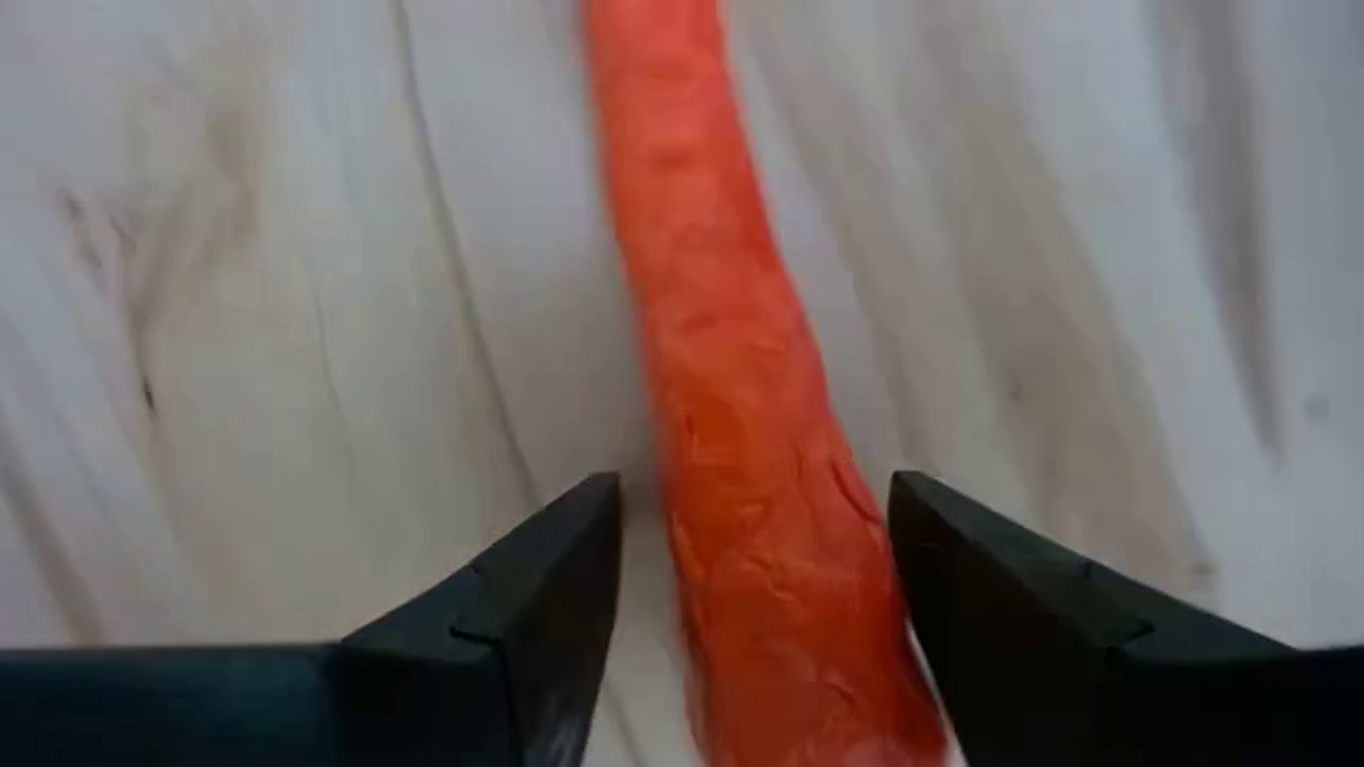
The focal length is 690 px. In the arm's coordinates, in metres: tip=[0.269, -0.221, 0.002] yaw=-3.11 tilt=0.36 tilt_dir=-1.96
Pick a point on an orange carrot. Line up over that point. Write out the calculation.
Orange carrot: at (734, 384)
Spot straight below the gripper: (761, 505)
Error right in the image ≈ -0.008 m
Error up in the image ≈ 0.020 m
Image right, in the arm's axes = (cos(yaw), sin(yaw)) = (cos(-3.11), sin(-3.11)) = (-1.000, -0.032)
Image up, in the arm's axes = (-sin(yaw), cos(yaw)) = (0.032, -1.000)
Move = error right × image right + error up × image up = -0.008 × (-1.000, -0.032) + 0.020 × (0.032, -1.000) = (0.009, -0.020) m
Goal = tip + move = (0.269, -0.221) + (0.009, -0.020) = (0.278, -0.241) m
Length of the move = √(0.009² + (-0.020)²) = 0.022 m
Lined up before the move (within 0.02 m)? 0.022 ≥ 0.02, so no
